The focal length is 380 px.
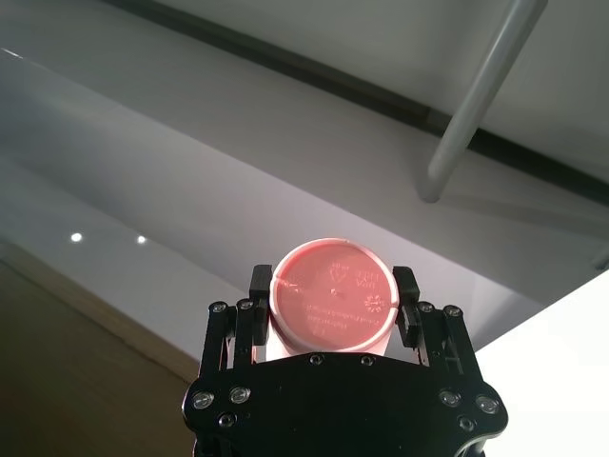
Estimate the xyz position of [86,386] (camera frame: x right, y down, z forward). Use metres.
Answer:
(-0.544, 0.378, 0.915)

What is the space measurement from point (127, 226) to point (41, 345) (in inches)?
16.42

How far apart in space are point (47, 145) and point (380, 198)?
1.043 metres

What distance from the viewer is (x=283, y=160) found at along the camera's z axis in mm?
801

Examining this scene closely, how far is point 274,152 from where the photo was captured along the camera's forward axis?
814 mm

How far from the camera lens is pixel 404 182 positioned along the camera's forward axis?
2.641 ft

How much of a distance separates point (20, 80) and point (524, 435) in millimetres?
1326

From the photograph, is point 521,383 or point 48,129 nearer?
point 521,383

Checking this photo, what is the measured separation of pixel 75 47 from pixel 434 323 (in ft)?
3.945

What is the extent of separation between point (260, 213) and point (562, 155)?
0.687 meters

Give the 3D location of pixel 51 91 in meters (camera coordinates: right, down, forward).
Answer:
(-0.655, -0.361, 0.954)

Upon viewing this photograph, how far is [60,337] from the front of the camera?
3.186ft

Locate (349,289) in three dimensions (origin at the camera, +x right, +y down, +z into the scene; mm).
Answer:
(17, 23, 153)

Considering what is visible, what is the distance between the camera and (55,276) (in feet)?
3.472

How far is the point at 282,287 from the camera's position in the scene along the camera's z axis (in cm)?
15.4

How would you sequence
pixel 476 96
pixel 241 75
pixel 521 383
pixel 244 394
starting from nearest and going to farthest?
1. pixel 244 394
2. pixel 521 383
3. pixel 476 96
4. pixel 241 75

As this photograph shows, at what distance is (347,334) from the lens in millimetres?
143

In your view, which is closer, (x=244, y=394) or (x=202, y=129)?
(x=244, y=394)

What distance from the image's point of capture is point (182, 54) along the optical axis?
3.411ft

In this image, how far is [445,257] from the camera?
26.83 inches

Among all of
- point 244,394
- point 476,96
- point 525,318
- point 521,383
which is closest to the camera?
point 244,394

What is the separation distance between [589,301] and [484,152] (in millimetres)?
542

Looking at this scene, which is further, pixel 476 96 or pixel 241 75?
pixel 241 75
